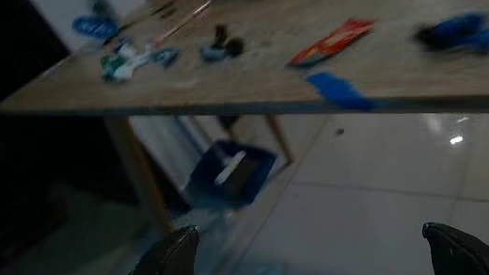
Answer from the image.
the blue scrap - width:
2.0 cm
